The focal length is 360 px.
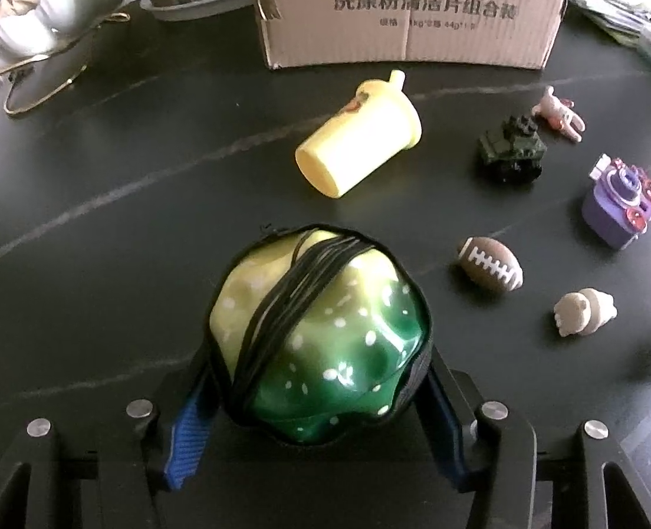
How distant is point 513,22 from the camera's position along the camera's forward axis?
19.9 centimetres

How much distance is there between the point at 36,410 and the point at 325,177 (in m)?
0.189

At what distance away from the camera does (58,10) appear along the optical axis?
18.4cm

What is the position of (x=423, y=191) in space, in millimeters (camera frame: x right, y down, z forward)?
(51, -37, 180)

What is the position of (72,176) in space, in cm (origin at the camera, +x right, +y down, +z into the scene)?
(-17.8, -6.0, 20.6)

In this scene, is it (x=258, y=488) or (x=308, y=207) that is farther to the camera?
(x=308, y=207)

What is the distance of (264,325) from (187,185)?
0.472 feet

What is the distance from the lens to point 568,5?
32.2cm

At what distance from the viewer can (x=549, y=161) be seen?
18.8 cm

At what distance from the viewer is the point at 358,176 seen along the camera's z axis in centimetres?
16.7

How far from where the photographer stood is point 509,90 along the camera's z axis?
22.4 cm

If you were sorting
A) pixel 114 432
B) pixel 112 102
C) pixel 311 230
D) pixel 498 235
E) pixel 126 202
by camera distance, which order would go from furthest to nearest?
pixel 112 102 > pixel 126 202 > pixel 498 235 > pixel 311 230 > pixel 114 432

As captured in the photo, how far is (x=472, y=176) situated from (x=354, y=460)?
15.3cm

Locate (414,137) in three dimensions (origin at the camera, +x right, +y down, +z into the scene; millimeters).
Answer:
(45, -64, 173)

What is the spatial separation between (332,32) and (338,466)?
25.1 cm

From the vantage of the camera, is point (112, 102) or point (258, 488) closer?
point (258, 488)

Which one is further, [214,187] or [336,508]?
[214,187]

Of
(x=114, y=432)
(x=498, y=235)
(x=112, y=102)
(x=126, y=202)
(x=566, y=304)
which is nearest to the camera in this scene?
(x=114, y=432)

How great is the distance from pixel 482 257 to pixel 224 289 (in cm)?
10.5

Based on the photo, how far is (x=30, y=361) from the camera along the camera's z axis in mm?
142

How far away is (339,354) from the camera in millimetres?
73

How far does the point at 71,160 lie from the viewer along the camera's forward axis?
21.5 centimetres

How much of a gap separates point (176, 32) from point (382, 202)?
1.022 feet
